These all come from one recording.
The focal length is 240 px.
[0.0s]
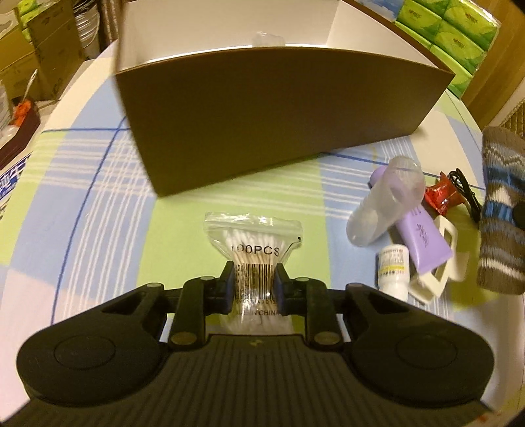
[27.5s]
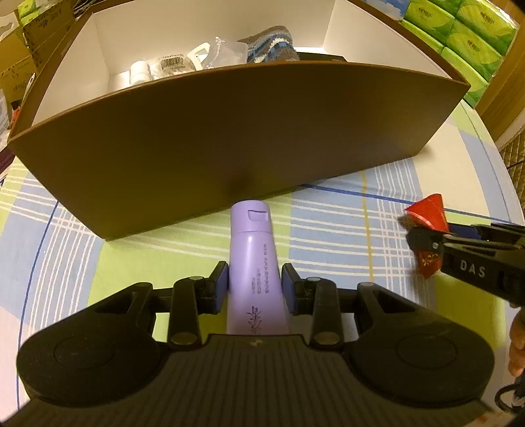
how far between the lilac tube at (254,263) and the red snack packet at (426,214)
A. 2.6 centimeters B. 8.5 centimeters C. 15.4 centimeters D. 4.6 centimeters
C. 15.4 centimeters
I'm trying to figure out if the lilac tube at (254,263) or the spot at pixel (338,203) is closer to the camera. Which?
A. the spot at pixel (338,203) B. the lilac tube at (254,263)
B. the lilac tube at (254,263)
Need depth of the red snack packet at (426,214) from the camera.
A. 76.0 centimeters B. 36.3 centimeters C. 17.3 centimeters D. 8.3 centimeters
C. 17.3 centimeters
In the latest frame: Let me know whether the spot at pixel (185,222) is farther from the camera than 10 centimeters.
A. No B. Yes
B. Yes
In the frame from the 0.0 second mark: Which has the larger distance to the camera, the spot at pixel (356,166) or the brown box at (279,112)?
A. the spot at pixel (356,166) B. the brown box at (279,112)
A. the spot at pixel (356,166)
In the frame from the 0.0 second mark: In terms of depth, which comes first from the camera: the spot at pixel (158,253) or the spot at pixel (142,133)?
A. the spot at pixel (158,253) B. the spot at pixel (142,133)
B. the spot at pixel (142,133)
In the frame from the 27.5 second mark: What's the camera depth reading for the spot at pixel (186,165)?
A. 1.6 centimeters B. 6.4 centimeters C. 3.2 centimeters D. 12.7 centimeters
D. 12.7 centimeters
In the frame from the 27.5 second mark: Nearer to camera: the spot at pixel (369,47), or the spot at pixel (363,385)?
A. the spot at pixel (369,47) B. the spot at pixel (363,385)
B. the spot at pixel (363,385)
